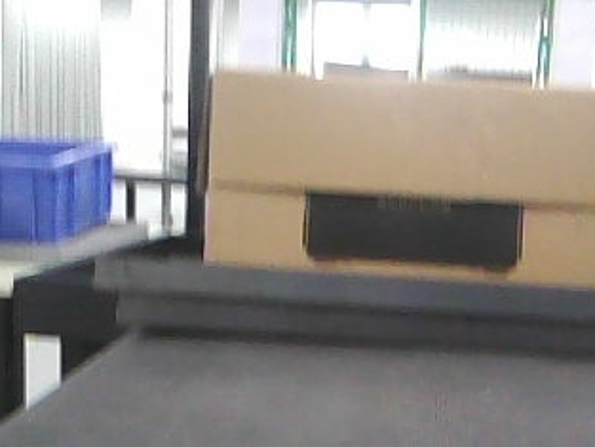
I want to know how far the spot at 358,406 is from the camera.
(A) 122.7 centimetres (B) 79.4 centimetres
B
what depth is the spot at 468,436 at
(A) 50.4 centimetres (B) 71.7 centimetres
B
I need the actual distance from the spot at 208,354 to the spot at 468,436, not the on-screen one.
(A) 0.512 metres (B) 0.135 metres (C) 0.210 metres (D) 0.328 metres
D
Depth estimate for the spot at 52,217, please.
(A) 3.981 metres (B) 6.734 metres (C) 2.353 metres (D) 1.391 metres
D
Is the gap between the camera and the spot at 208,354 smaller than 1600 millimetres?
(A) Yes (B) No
A
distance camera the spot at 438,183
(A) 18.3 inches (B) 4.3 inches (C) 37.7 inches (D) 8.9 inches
C
